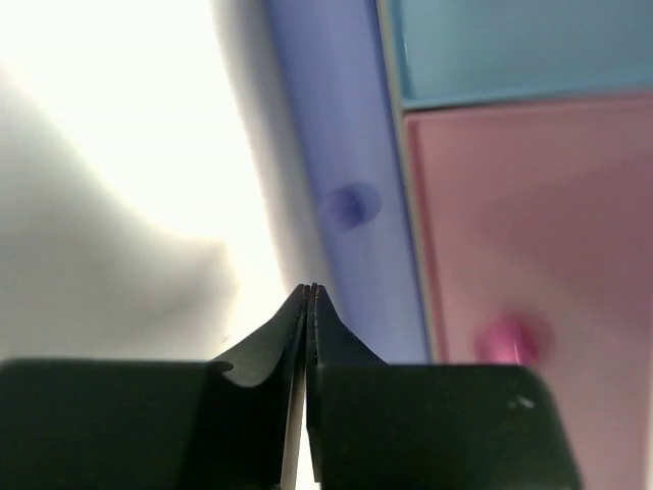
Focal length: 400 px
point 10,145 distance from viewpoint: 5.8 inches
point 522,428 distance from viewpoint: 1.2 inches
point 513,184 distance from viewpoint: 4.1 inches
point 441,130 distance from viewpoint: 4.7 inches
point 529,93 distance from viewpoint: 3.6 inches
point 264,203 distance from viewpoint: 7.9 inches
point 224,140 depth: 7.3 inches
